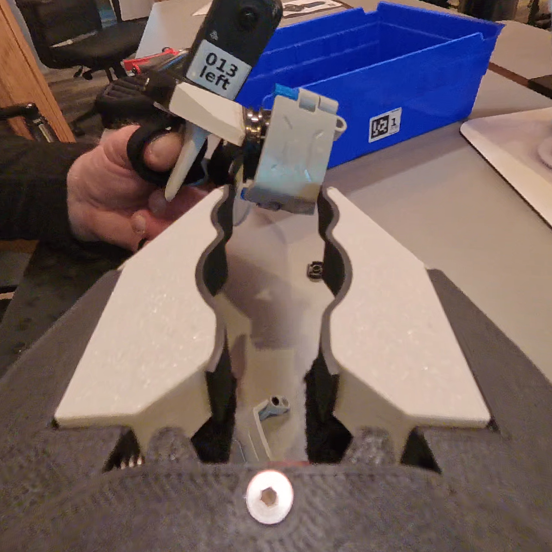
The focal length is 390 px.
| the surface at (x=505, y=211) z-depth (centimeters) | 33.7 |
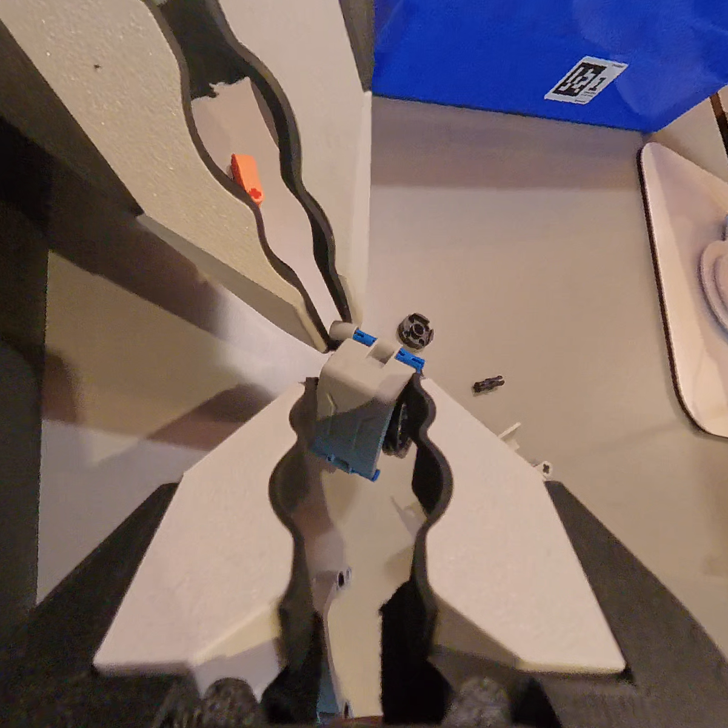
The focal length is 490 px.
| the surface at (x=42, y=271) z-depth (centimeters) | 16.0 |
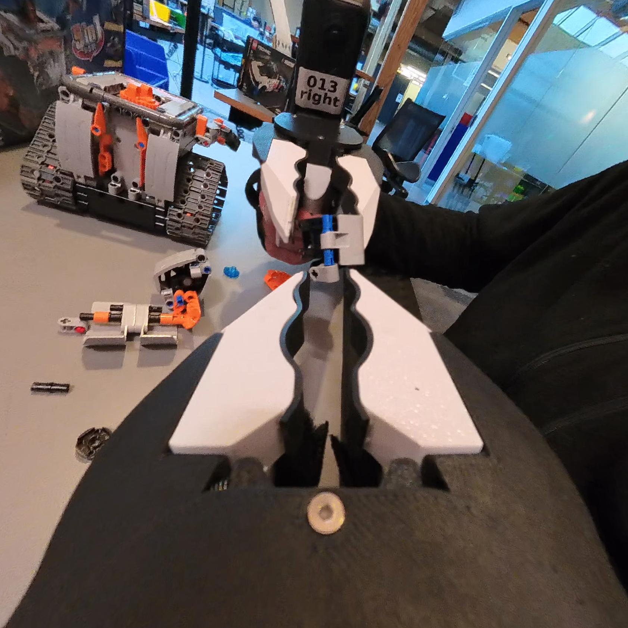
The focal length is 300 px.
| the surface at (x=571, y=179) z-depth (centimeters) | 282.1 |
